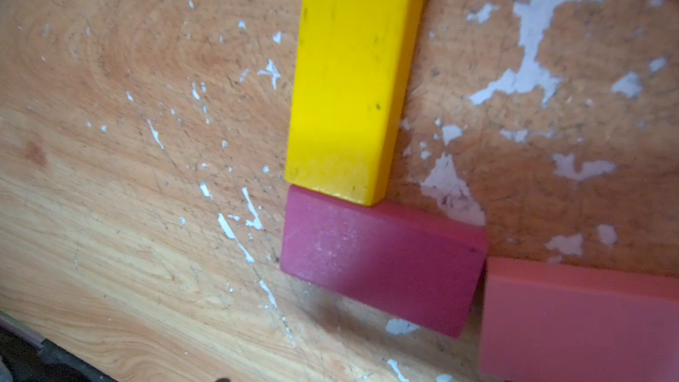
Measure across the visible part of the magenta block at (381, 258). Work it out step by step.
Real span ≈ 5.9 cm
Edge pixels: (284, 232), (477, 284)
Span in pixels = √((477 − 284)² + (284 − 232)²) = 200 px
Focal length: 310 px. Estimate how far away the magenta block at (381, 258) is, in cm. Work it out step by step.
Depth = focal length × real span ÷ span in pixels = 310 × 5.9 ÷ 200 = 9.1 cm
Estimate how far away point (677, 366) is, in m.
0.07
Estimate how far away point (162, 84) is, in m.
0.12
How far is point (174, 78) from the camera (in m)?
0.12
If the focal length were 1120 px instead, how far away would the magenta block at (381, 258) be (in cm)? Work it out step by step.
Depth = focal length × real span ÷ span in pixels = 1120 × 5.9 ÷ 200 = 33.0 cm
